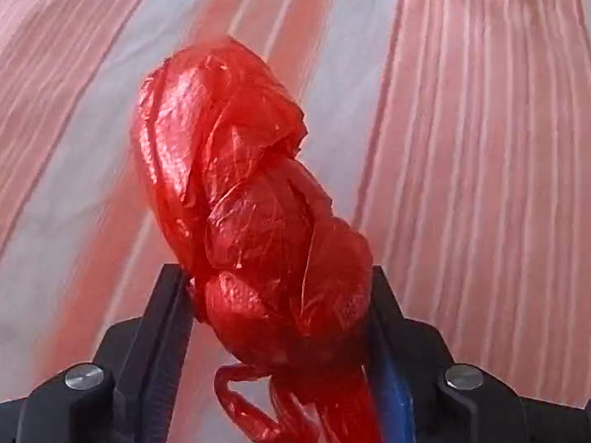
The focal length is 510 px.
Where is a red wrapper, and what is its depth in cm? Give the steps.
Pixel: (281, 272)
Edges: (210, 325), (370, 269)
Apparent size = √((370 − 210)² + (325 − 269)²) = 170 px
Physical size ≈ 3.3 cm
Distance from the camera = focal length × physical size / apparent size = 510 × 3.3 / 170 = 9.9 cm
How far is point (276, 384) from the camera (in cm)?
9.8
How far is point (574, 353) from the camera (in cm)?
12.1
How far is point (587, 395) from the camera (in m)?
0.114
